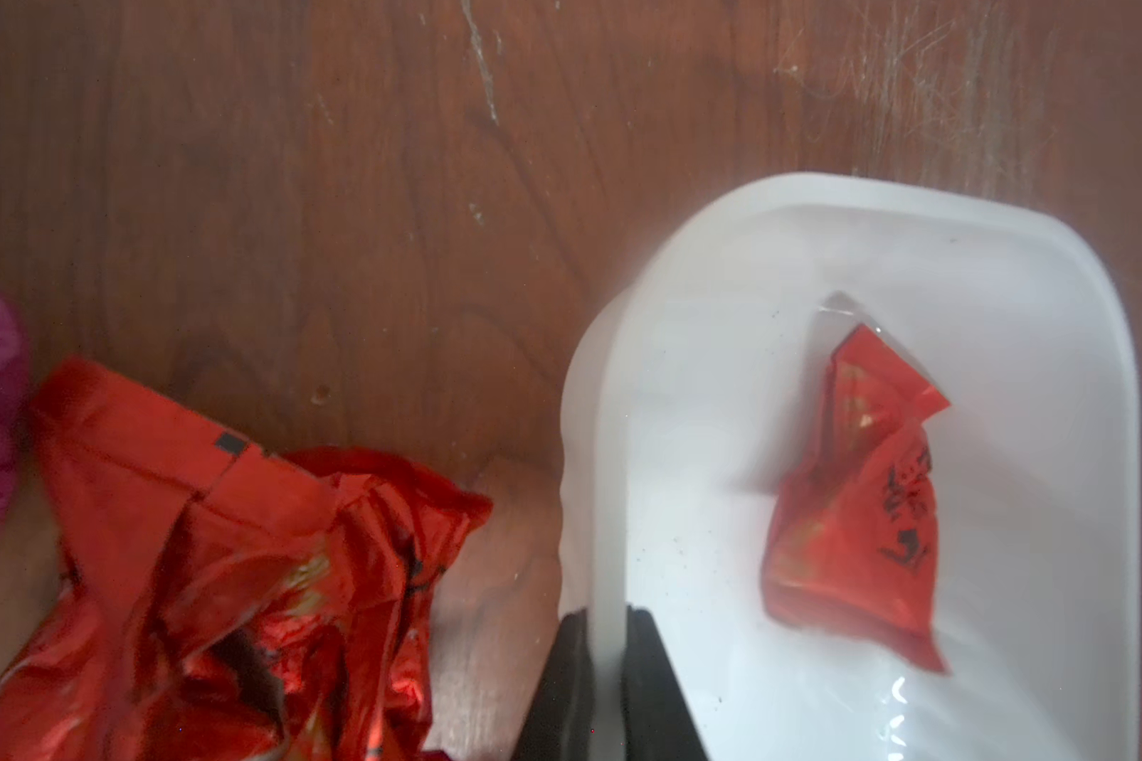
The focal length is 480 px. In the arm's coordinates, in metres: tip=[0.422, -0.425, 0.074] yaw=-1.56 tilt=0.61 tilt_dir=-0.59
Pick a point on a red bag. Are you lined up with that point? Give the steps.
Red bag: pixel (849, 560)
Spot straight below the gripper: (545, 537)
Error right in the image: about 0.098 m
Error up in the image: about -0.013 m
Image right, in the arm's axes = (cos(yaw), sin(yaw)) = (cos(-1.56), sin(-1.56)) = (0.011, -1.000)
Image up, in the arm's axes = (-sin(yaw), cos(yaw)) = (1.000, 0.011)
Move = error right * image right + error up * image up = 0.098 * (0.011, -1.000) + (-0.013) * (1.000, 0.011) = (-0.012, -0.098) m
New position = tip + move = (0.422, -0.425) + (-0.012, -0.098) = (0.410, -0.523) m
Length of the move = sqrt((-0.012)^2 + (-0.098)^2) = 0.099 m
Lined up (within 0.02 m)? 0.099 >= 0.02, so no
